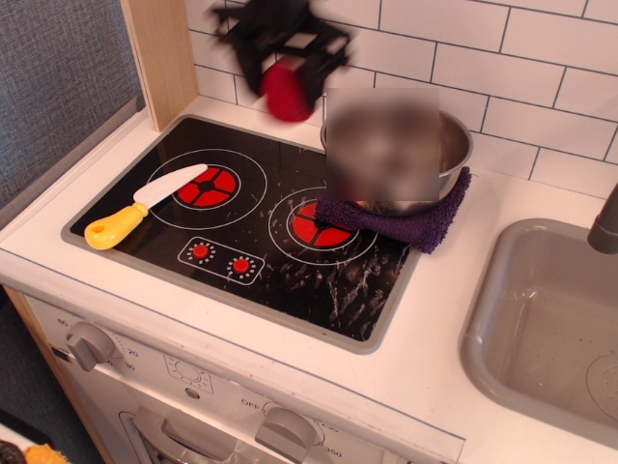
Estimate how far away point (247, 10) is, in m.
0.405
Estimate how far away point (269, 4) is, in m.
0.377
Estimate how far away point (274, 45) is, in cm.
41.0
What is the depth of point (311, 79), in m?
0.409
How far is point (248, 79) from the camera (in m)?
0.432
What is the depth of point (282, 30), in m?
0.389
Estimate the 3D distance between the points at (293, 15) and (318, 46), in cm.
2.8
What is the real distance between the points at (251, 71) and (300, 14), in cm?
5.6
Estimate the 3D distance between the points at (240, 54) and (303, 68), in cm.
4.8
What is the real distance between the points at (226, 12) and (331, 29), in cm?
7.6
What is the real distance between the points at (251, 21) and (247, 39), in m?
0.017
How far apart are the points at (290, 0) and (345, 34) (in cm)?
4.2
